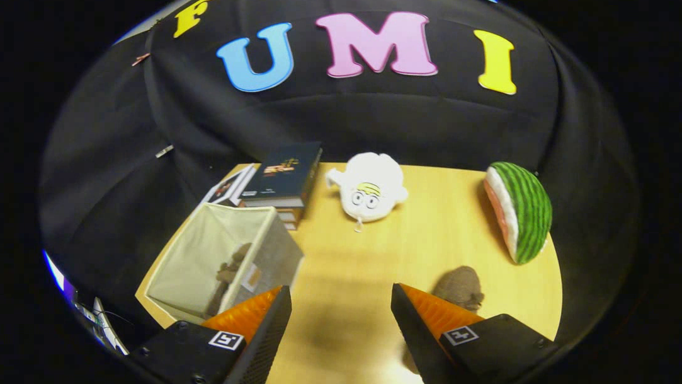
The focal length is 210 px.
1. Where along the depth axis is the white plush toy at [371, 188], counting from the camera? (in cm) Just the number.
45.5
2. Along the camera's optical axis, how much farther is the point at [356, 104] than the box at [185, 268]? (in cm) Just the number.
35.3
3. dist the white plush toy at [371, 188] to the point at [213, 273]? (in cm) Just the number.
43.8
